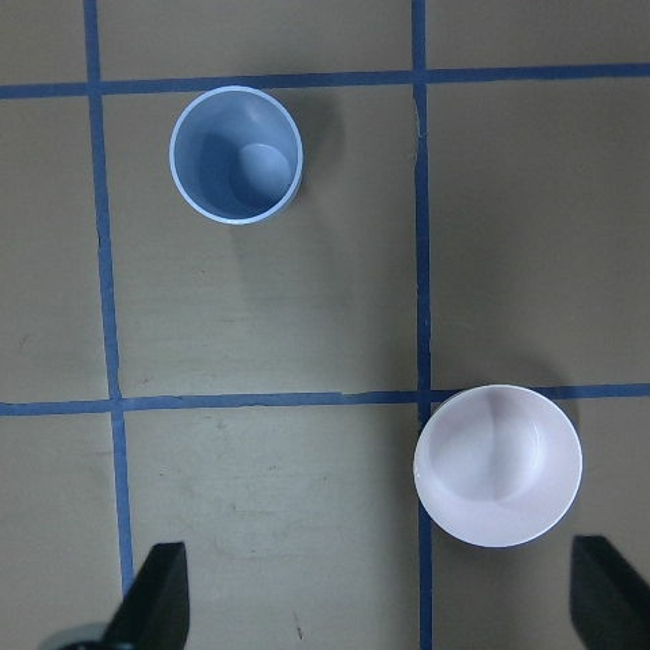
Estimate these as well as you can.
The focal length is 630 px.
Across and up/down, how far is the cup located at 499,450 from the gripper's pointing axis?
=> You'd move 0.121 m to the right and 0.072 m down.
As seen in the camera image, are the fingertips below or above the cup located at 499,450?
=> The fingertips appear below the cup located at 499,450 in the camera image.
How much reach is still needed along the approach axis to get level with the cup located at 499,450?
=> About 0.319 m, forward only.
